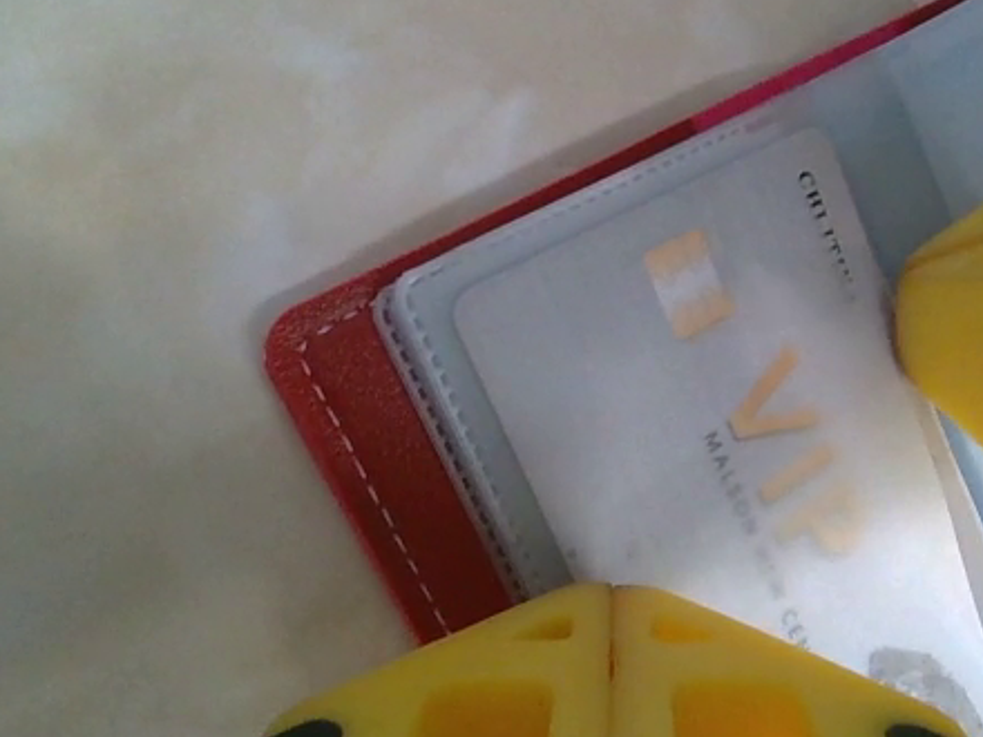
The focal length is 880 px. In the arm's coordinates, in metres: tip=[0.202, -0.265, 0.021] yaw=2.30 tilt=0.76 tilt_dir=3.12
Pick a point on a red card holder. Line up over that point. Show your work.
Red card holder: pixel (333, 371)
Spot straight below the gripper: (567, 611)
Offset right in the picture ≈ -0.028 m
Offset up in the picture ≈ 0.027 m
Picture right, in the arm's axes = (cos(yaw), sin(yaw)) = (cos(2.30), sin(2.30)) = (-0.666, 0.746)
Picture up, in the arm's axes = (-sin(yaw), cos(yaw)) = (-0.746, -0.666)
Move = offset right × picture right + offset up × picture up = -0.028 × (-0.666, 0.746) + 0.027 × (-0.746, -0.666) = (-0.001, -0.039) m
Goal = tip + move = (0.202, -0.265) + (-0.001, -0.039) = (0.201, -0.304) m
Distance to move = √((-0.001)² + (-0.039)²) = 0.039 m
Lined up already (within 0.02 m)? 0.039 ≥ 0.02, so no
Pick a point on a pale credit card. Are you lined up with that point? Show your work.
Pale credit card: pixel (724, 443)
Spot straight below the gripper: (567, 611)
Offset right in the picture ≈ 0.017 m
Offset up in the picture ≈ 0.019 m
Picture right, in the arm's axes = (cos(yaw), sin(yaw)) = (cos(2.30), sin(2.30)) = (-0.666, 0.746)
Picture up, in the arm's axes = (-sin(yaw), cos(yaw)) = (-0.746, -0.666)
Move = offset right × picture right + offset up × picture up = 0.017 × (-0.666, 0.746) + 0.019 × (-0.746, -0.666) = (-0.025, 0.000) m
Goal = tip + move = (0.202, -0.265) + (-0.025, 0.000) = (0.177, -0.265) m
Distance to move = √((-0.025)² + 0.000²) = 0.025 m
Lined up (within 0.02 m)? 0.025 ≥ 0.02, so no
